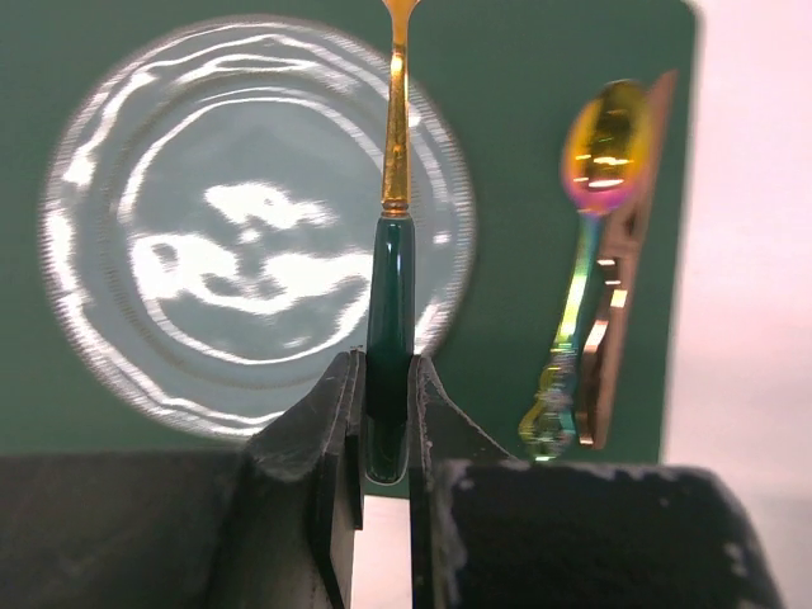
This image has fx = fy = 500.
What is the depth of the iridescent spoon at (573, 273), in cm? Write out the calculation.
Physical size ~ 19.7 cm
Endpoints: (527, 449), (625, 81)
Apparent size = sqrt((625 - 527)**2 + (449 - 81)**2) = 381 px
Distance from the camera = focal length * physical size / apparent size = 500 * 19.7 / 381 = 25.9 cm
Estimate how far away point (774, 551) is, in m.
0.276
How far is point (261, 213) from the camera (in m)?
0.268
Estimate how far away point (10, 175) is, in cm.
27.2
